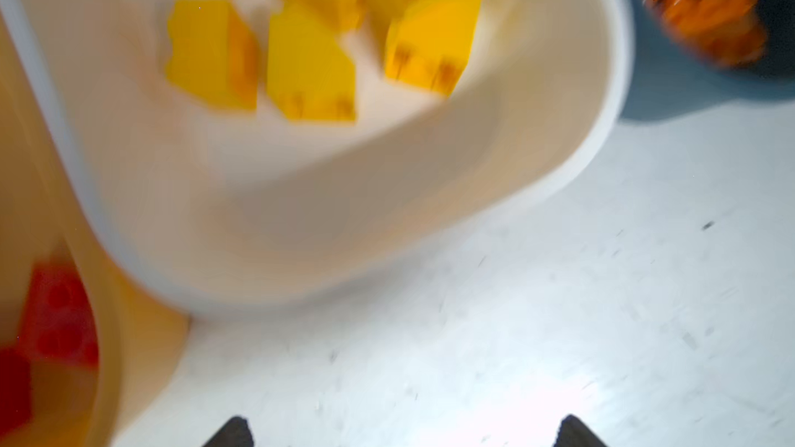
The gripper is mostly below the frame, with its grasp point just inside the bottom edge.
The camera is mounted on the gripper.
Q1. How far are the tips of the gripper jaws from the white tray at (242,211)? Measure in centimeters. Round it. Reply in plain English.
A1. The distance separating the white tray from the fingertips is 11 centimetres.

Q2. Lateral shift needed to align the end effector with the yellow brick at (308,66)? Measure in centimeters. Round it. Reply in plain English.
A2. Lining my fingers up with the yellow brick at (308,66) takes a sideways move of 3 centimetres left.

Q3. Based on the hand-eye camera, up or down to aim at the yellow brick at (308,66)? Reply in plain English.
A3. To line up on the yellow brick at (308,66), the camera view shows the gripper should go up.

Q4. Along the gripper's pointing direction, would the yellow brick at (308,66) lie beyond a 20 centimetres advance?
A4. nope

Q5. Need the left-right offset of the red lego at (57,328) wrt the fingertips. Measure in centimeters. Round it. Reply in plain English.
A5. With respect to the gripper tips, the lateral displacement of the red lego at (57,328) is 13 centimetres left.

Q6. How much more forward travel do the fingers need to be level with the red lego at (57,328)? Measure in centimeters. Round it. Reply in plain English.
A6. The approach-axis offset between the TCP and the red lego at (57,328) is 4 centimetres.

